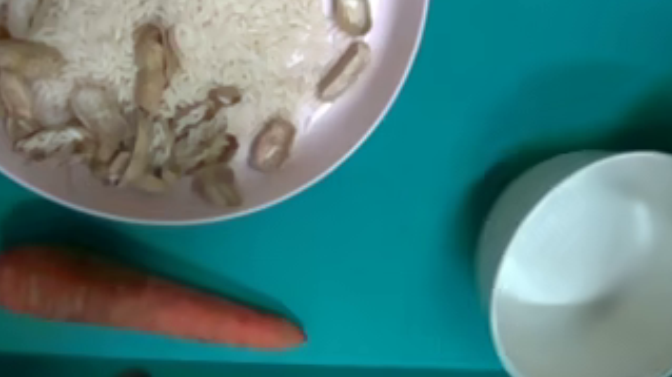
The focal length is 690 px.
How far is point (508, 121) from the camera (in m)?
0.314
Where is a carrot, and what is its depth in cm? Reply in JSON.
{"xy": [142, 300], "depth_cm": 26.4}
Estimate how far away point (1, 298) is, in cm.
24.4
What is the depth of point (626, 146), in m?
0.336
